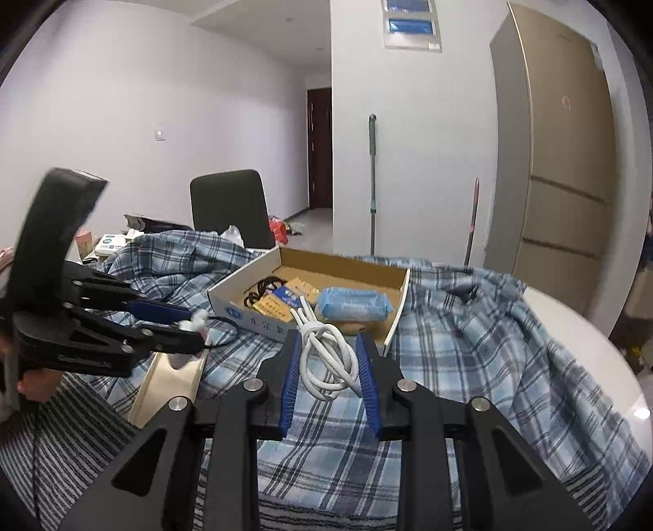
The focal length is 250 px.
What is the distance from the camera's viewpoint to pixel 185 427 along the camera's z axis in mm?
58

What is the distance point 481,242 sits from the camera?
1.262 metres

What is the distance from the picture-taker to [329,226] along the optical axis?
3424mm

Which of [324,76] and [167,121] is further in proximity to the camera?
[324,76]

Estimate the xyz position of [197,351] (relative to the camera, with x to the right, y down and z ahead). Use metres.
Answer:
(-0.097, 0.059, 0.167)

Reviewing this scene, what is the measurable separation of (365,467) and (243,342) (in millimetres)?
198

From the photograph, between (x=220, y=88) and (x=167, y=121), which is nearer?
(x=167, y=121)

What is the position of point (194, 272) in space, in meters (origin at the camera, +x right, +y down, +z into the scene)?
(-0.240, -0.001, 0.419)

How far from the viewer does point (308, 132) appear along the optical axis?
3.778 m

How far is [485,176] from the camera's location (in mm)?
1106

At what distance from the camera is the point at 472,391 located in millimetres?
209

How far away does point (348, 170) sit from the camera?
136.5 cm

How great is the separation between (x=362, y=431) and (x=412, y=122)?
1414 millimetres

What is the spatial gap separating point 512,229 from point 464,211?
394mm

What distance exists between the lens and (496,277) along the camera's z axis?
34.8 centimetres

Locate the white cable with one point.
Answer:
(326, 355)

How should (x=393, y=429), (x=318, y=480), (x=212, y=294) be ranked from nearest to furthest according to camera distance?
(x=393, y=429) → (x=318, y=480) → (x=212, y=294)

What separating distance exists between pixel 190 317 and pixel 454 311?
13.69 inches
